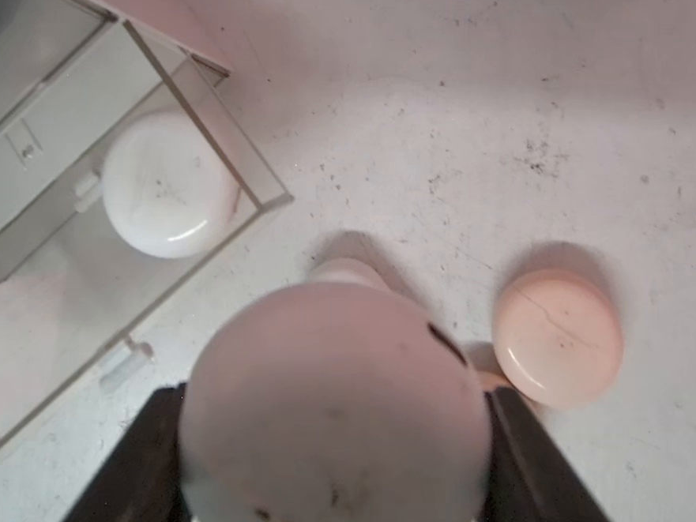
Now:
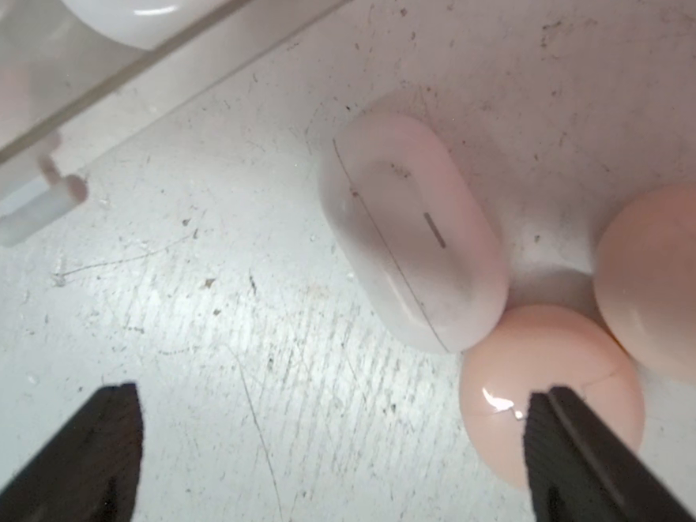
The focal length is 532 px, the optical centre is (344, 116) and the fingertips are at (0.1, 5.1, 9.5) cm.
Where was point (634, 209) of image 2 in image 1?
[506, 293]
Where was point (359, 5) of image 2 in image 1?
[308, 189]
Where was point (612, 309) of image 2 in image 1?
[507, 365]
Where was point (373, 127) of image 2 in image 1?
[329, 270]
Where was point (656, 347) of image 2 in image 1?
[540, 388]
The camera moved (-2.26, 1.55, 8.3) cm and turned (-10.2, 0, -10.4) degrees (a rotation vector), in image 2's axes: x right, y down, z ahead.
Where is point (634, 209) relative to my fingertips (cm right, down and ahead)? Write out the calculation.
In image 1: (506, 293)
Lens distortion: small
Without the rotation = (506, 293) rotated by (10.2, 0, 10.4) degrees = (474, 218)
Shift in x = 474 - 634 = -160 px
Pixels from centre = 474 - 344 = 130 px
Depth = (focal length × move right - pixels from centre × move ahead) / shift = (532 × (-2.26) - 130 × 8.3) / (-160) = (-1202.32 - 1079) / (-160) = -2281.32 / (-160) = 14.3 cm
Right of the camera ≈ 7.9 cm
Down from the camera ≈ 2.3 cm
From the fingertips = (right, down, depth) - fingertips = (7.9, 2.3, 14.3) - (0.1, 5.1, 9.5) = (7.8, -2.8, 4.8) cm
Between the fingers? no
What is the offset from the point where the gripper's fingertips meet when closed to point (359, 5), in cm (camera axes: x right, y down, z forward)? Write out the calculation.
In image 1: (308, 189)
Lens distortion: small, but non-square pixels can throw off triangulation
Estimated depth ≈ 16.4 cm
Right of the camera ≈ 0.4 cm
Down from the camera ≈ -3.2 cm
From the fingertips = (right, down, depth) - fingertips = (0.4, -3.2, 16.4) - (0.1, 5.1, 9.5) = (0.3, -8.3, 6.9) cm
Between the fingers? no
